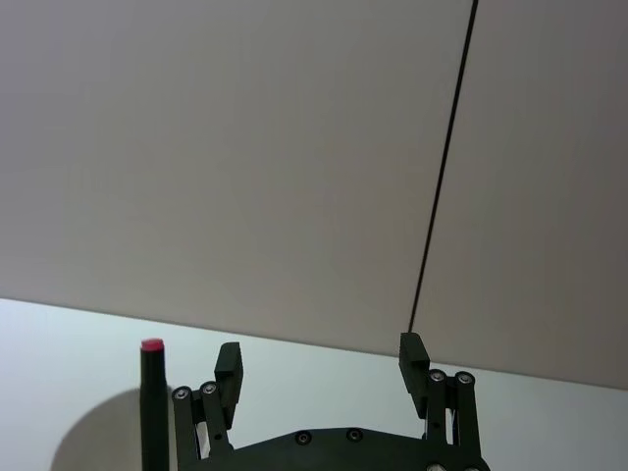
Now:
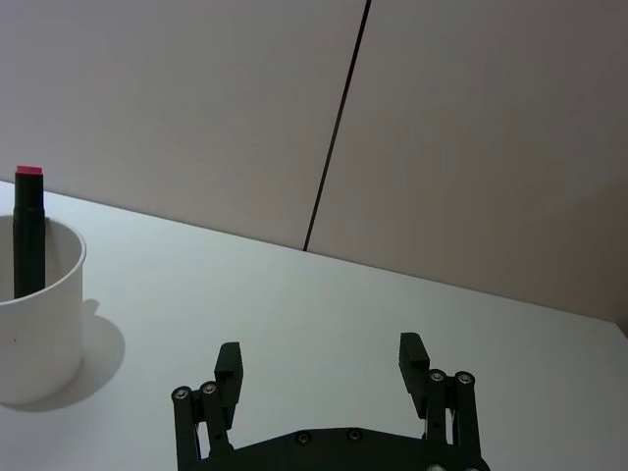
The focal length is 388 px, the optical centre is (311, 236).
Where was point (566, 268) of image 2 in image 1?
out of view
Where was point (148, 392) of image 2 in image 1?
out of view
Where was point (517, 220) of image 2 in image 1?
out of view
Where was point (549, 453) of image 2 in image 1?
out of view
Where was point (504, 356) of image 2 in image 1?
out of view
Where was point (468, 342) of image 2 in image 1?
out of view
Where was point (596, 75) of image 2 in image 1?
out of view
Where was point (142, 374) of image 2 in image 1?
out of view
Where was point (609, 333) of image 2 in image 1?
out of view
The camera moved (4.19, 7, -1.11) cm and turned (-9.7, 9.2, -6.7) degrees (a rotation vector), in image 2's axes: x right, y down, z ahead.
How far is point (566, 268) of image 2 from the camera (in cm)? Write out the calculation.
Same point in image 1: out of view, so can't triangulate
Depth by eye ≈ 43.0 cm
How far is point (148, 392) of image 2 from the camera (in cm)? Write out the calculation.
Same point in image 1: out of view, so can't triangulate
Depth by eye ≈ 29.0 cm
